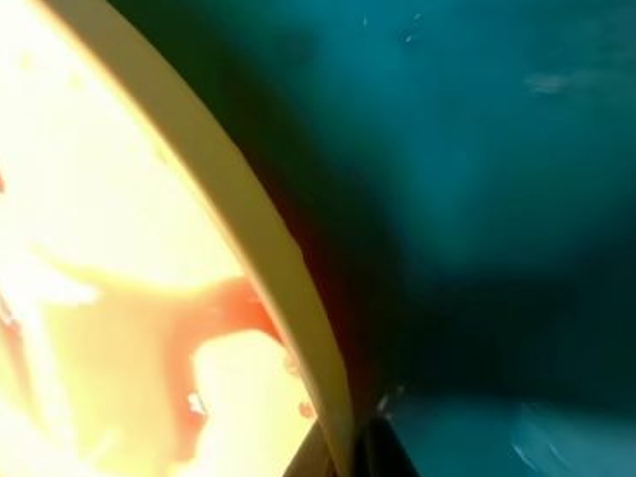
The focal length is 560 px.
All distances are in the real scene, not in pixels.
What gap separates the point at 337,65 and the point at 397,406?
0.066 meters

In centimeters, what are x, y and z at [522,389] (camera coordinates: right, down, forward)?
(3.5, 2.6, 9.5)

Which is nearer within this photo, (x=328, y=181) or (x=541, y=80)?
(x=541, y=80)

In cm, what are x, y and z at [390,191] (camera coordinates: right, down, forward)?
(1.2, -0.8, 9.3)

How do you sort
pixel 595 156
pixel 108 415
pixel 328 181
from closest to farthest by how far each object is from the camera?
1. pixel 595 156
2. pixel 328 181
3. pixel 108 415

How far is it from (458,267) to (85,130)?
0.226 ft

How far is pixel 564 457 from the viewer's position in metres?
0.096

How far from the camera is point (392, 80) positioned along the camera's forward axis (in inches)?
3.38

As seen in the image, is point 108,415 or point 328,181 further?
point 108,415

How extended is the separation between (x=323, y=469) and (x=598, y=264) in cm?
4.8

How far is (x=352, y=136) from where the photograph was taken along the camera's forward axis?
0.093m

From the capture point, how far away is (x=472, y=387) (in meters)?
0.100

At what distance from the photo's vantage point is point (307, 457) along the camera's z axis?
0.075m

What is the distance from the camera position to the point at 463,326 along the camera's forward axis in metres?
0.096

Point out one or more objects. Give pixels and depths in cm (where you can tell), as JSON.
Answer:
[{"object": "tray floor", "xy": [633, 191], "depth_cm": 7.3}, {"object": "smeared plate", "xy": [7, 243]}]

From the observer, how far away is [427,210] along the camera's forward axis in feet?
0.300

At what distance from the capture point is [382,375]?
11.0 centimetres

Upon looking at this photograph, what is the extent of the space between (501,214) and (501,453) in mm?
48
